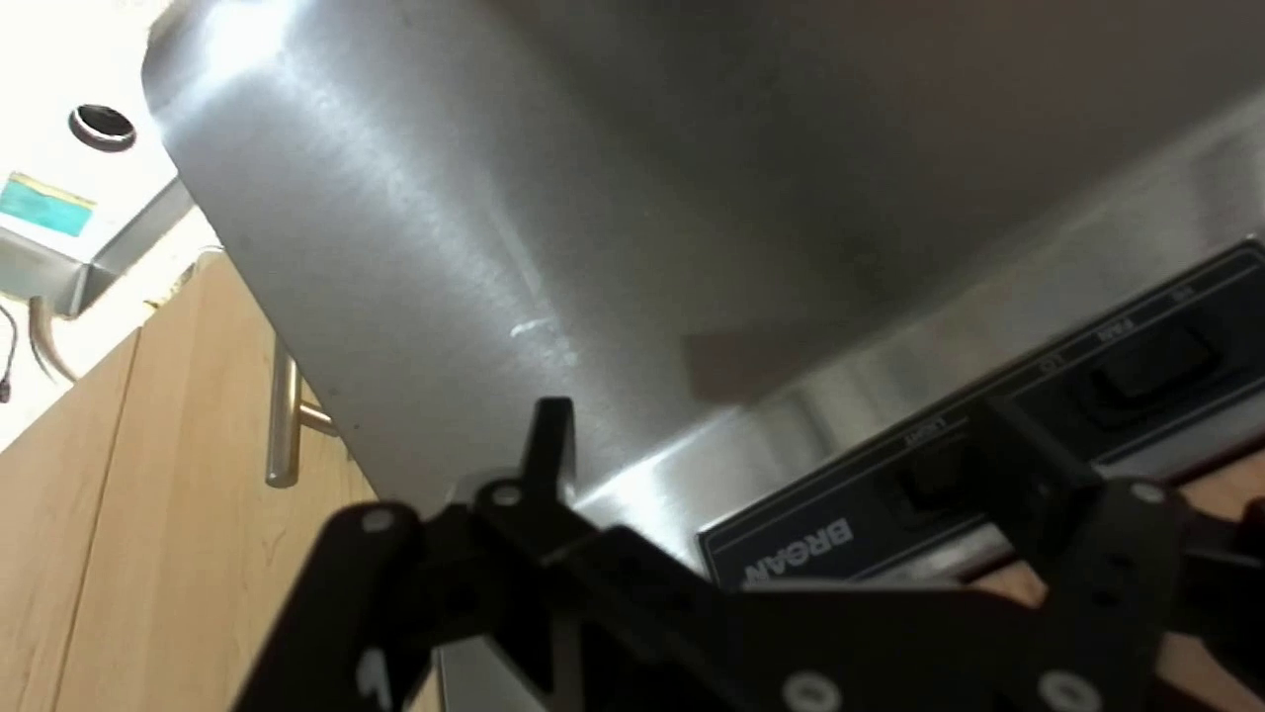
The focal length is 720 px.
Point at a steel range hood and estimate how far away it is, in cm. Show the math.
Position in the image: (593, 248)
Edge pixels: (248, 285), (1150, 285)
Apparent size = 1150 - 248 = 902 px
Actual size ≈ 21.6 cm
Depth = focal length · actual size / apparent size = 720 · 21.6 / 902 = 17.2 cm
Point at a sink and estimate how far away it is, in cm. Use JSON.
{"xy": [141, 240], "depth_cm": 117.8}
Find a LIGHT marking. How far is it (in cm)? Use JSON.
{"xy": [935, 431], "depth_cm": 17.7}
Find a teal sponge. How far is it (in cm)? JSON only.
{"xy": [44, 204], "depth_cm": 117.2}
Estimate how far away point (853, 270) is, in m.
0.185
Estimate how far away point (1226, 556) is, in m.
0.110
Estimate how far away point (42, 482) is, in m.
0.494
